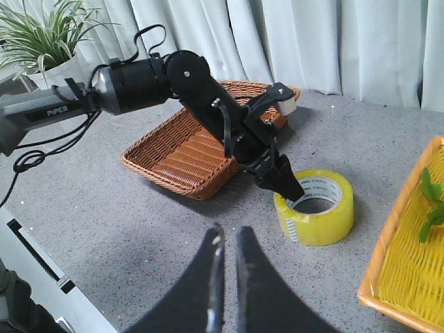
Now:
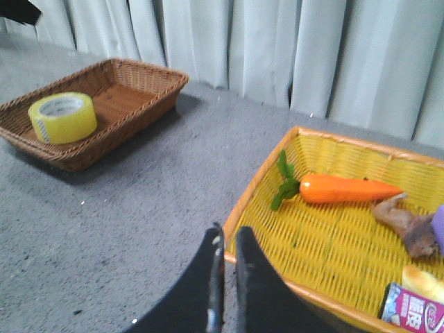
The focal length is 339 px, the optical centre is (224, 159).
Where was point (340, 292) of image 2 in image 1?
out of view
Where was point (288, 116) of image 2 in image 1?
[420, 118]
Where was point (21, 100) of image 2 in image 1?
[150, 136]
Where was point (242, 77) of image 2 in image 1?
[358, 80]
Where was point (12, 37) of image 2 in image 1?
hidden
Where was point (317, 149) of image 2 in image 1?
out of view
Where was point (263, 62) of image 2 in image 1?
[384, 63]
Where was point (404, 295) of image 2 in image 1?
out of view
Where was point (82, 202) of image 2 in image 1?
hidden
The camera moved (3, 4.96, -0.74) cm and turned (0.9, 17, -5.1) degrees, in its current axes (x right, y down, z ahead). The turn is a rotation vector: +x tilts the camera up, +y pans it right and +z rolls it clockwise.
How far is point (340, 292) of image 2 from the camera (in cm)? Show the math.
Match in image 1: out of view, so can't triangulate
Estimated depth ≈ 38.6 cm
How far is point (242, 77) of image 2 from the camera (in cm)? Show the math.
Match in image 1: (358, 80)
Lens distortion: small
With the camera's turn undone = (358, 80) rotated by (-0.9, -17, 5.1) degrees = (257, 98)
Parallax in y = 98 - 77 = 21 px
Pixels from centre = 98 - 159 = -61 px
Depth = (focal length · move down - pixels from centre · move ahead) / parallax = (339 · 4.96 - (-61) · (-0.74)) / 21 = (1681.44 - 45.14) / 21 = 1636.3 / 21 = 77.9 cm
